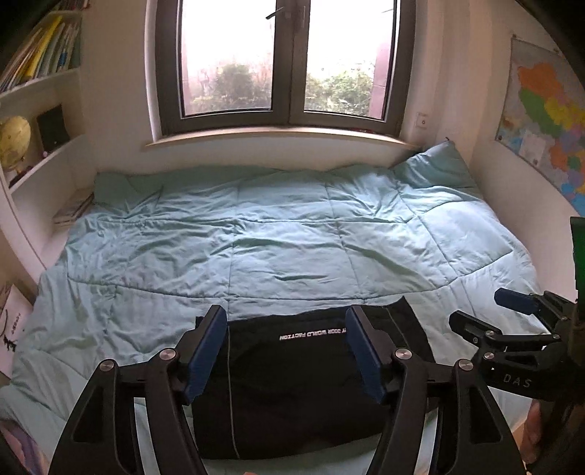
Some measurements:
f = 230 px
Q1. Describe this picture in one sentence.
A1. A black garment lies on a pale blue quilt beneath a window, with black robot grippers in the foreground and shelves and a colourful map at the sides.

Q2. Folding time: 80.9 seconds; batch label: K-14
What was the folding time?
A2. The folding time was 80.9 seconds.

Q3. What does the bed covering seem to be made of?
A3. Soft quilted fabric

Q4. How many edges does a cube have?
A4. Twelve edges

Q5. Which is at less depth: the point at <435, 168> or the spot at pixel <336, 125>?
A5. The point at <435, 168>.

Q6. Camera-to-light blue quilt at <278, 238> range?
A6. Roughly 761 millimetres.

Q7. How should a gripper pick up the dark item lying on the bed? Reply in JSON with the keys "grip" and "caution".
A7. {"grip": "pinch a raised fold or an edge and lift slowly", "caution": "avoid catching the bedding underneath"}

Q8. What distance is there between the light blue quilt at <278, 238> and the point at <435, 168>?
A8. Roughly 787 millimetres.

